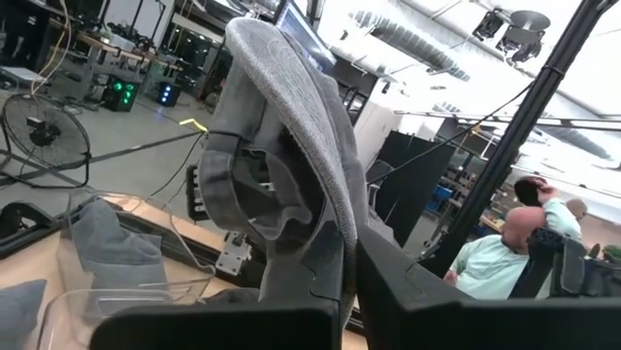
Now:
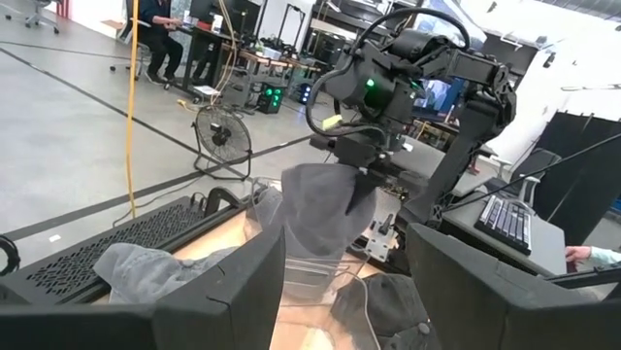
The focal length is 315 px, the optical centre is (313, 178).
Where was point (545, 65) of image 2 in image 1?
[383, 91]
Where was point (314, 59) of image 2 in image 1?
[176, 57]
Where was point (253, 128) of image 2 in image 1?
[95, 127]
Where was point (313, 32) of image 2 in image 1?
[176, 28]
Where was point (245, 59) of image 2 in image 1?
[87, 45]
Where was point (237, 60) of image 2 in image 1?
[73, 43]
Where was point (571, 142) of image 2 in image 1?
[400, 155]
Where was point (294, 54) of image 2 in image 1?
[152, 48]
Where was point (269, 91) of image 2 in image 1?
[118, 86]
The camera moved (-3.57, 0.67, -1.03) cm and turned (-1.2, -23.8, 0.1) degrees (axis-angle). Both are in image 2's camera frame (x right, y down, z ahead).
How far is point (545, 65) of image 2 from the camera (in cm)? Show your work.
In image 1: (383, 91)
Lens distortion: small
Without the rotation = (383, 91) rotated by (1.2, 23.8, -0.1) degrees = (546, 64)
Parallax in x = 546 − 545 = 1 px, too small to triangulate
Depth by eye ≈ 434.7 cm
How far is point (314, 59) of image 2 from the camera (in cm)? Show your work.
In image 1: (176, 57)
Lens distortion: small
Without the rotation = (176, 57) rotated by (1.2, 23.8, -0.1) degrees = (314, 60)
Parallax in y = 60 − 59 = 1 px, too small to triangulate
Depth by eye ≈ 530.2 cm
